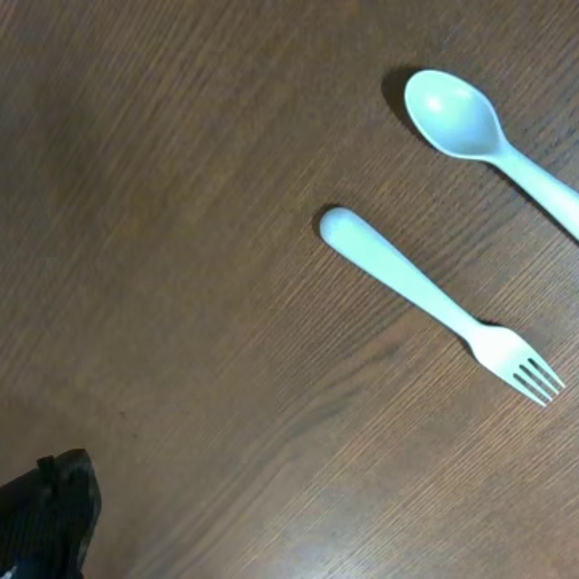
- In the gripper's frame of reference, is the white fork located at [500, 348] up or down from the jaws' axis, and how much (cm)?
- The gripper's vertical error to the white fork located at [500, 348], expressed in its own frame, is 8.1 cm down.
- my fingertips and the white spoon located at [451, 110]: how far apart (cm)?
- About 21.0 cm straight-line.
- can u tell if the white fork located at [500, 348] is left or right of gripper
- My answer: right.
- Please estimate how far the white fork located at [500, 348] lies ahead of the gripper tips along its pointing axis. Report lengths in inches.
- Roughly 7.1 in ahead of the tips.
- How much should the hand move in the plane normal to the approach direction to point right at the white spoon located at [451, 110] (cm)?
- It's 5.0 cm to the right and 4.4 cm up in the gripper's frame.
